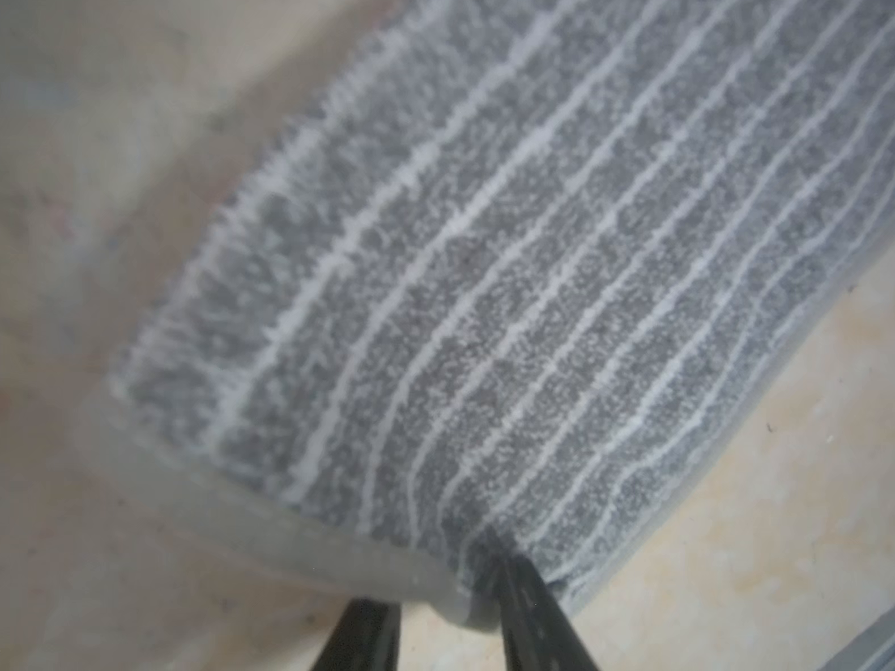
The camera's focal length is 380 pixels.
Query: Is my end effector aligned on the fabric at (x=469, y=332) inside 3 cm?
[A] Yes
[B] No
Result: B
